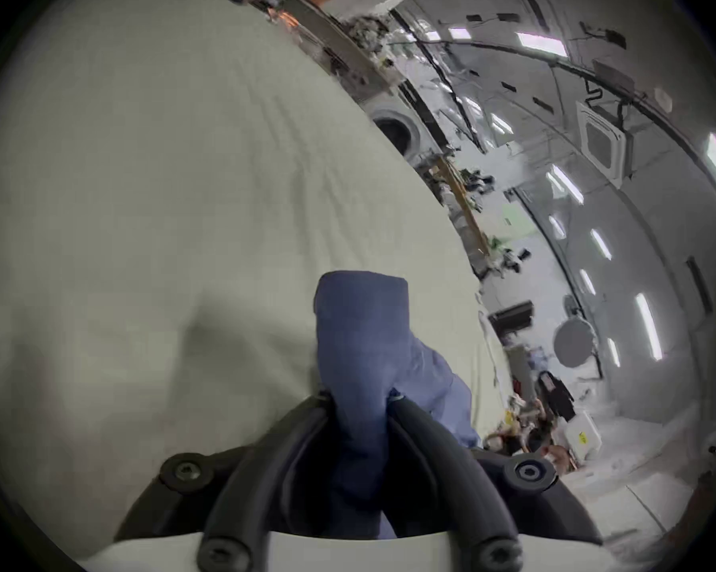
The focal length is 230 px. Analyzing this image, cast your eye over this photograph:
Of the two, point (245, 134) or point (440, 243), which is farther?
point (440, 243)

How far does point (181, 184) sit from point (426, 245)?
1.862 ft

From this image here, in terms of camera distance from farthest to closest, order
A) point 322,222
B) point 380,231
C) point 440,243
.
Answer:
1. point 440,243
2. point 380,231
3. point 322,222

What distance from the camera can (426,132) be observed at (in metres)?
1.221

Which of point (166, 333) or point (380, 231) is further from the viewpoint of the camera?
point (380, 231)

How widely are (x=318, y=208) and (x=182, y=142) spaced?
0.170 meters

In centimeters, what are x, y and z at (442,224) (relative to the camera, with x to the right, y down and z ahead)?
(41.3, -30.1, 103.4)

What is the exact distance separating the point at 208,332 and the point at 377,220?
330 mm

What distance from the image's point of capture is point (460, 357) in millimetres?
493

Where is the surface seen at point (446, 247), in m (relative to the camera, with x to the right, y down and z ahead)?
(0.357, -0.155, 0.859)

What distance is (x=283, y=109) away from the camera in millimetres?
280

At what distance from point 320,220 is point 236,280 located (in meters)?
0.137

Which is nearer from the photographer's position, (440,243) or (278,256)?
(278,256)

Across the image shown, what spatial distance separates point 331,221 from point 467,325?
22.98 inches

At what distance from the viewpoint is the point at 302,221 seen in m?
0.228

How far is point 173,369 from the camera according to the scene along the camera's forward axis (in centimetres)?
9.6

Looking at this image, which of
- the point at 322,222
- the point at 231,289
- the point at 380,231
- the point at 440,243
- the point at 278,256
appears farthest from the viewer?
the point at 440,243

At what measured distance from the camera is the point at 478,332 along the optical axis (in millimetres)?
771

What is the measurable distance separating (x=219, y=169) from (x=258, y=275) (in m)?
0.107

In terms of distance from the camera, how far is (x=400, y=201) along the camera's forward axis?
0.567m

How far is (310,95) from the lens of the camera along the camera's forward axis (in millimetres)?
400

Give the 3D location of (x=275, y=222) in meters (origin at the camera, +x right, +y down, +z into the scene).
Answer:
(-0.077, -0.059, 0.199)

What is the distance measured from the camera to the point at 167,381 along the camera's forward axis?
9.0cm
